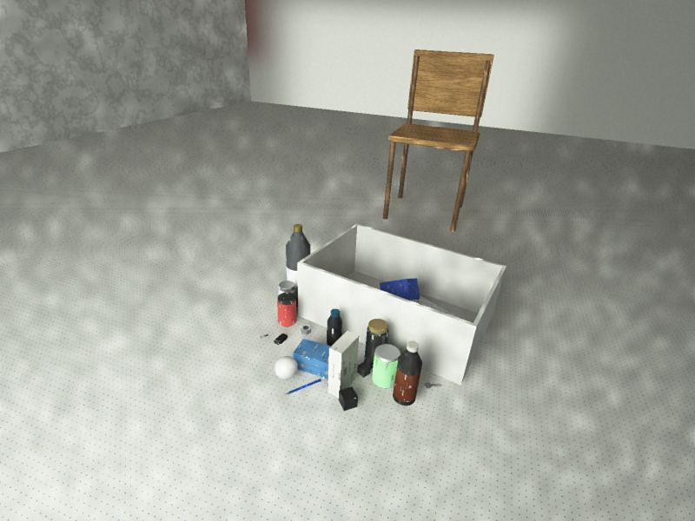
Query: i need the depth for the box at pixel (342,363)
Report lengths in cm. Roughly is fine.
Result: about 105 centimeters
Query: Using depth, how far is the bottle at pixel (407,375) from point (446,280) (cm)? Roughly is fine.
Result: about 56 centimeters
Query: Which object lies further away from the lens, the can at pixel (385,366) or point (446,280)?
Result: point (446,280)
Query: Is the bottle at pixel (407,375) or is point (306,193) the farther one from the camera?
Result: point (306,193)
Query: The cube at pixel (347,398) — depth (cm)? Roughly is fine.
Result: about 106 centimeters
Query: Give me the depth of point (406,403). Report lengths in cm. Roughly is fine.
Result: about 109 centimeters
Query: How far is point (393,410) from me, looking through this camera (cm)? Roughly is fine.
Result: about 108 centimeters
